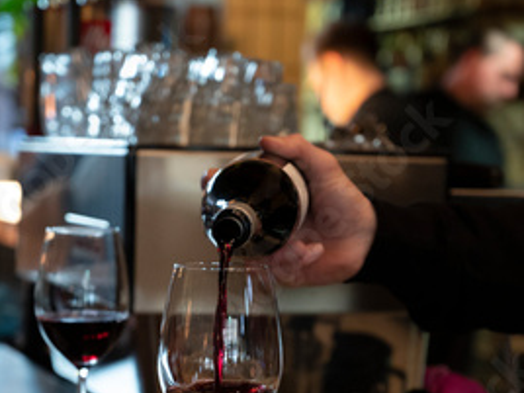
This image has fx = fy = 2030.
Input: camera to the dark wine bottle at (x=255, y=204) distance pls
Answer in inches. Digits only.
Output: 53.9
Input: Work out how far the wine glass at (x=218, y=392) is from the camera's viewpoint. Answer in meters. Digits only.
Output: 1.083
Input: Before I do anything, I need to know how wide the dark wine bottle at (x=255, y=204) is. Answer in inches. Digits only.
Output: 2.9
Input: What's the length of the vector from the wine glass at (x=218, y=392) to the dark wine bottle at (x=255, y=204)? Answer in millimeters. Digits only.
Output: 312
